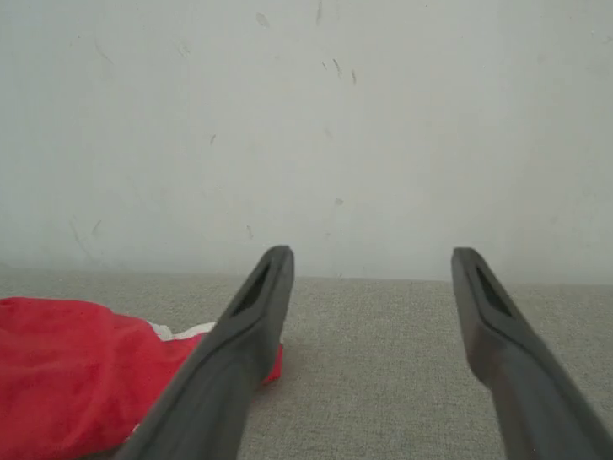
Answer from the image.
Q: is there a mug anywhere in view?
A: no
Q: Determine whether the point at (273,92) is located at a distance greater than 100 centimeters from the camera. Answer yes or no.
A: no
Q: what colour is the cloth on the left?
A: red with some white
Q: Guess how far the point at (3,98) is from the lens. (Unit: centimetres)
A: around 58.2 centimeters
Q: So how far away from us is the point at (213,177) in this picture, in centimetres?
A: around 56.6 centimeters
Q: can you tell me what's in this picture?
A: a crumpled red cloth with white trim lies on a grey surface in front of a scuffed pale wall, with two dark gripper fingers in the foreground.
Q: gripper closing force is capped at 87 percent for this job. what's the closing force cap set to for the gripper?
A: 87 percent
